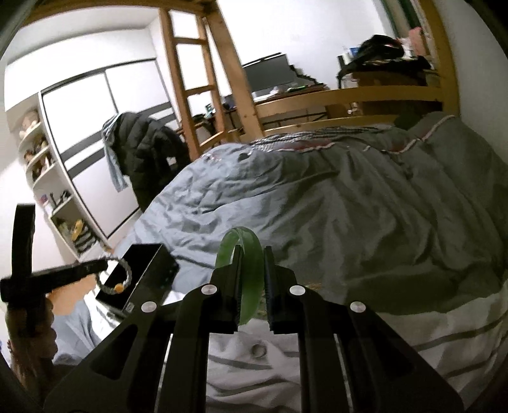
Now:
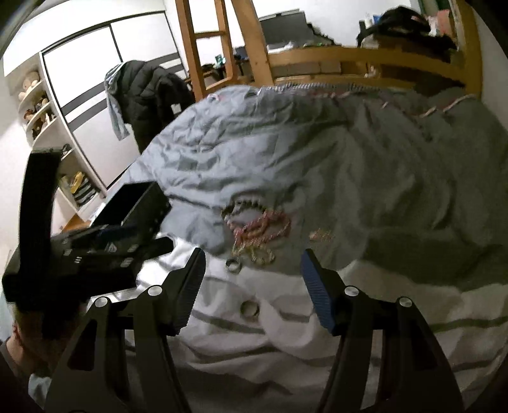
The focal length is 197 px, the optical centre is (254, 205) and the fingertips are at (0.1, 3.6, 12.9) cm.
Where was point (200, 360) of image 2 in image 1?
[221, 394]
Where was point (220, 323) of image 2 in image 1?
[235, 364]
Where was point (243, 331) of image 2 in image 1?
[255, 368]
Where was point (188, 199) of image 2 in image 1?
[195, 260]
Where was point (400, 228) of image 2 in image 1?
[383, 271]
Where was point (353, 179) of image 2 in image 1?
[338, 232]
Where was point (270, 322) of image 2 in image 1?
[276, 359]
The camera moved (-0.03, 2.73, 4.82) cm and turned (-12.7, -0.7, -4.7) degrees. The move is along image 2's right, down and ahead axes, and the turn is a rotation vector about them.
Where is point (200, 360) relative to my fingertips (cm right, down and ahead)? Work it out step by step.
Match in image 1: (221, 394)
Lens distortion: too large to triangulate
Estimated depth ≈ 14.6 cm
Right of the camera ≈ -5.4 cm
Down from the camera ≈ 15.7 cm
Offset = (right, down, depth) − fingertips = (-5.4, 15.7, 14.6) − (0.1, 3.6, 12.9) = (-5.5, 12.1, 1.7) cm
Between the fingers? no
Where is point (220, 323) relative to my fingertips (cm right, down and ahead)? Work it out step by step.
Match in image 1: (235, 364)
Lens distortion: too large to triangulate
Estimated depth ≈ 18.3 cm
Right of the camera ≈ -3.7 cm
Down from the camera ≈ 12.9 cm
Offset = (right, down, depth) − fingertips = (-3.7, 12.9, 18.3) − (0.1, 3.6, 12.9) = (-3.8, 9.3, 5.4) cm
Between the fingers? no
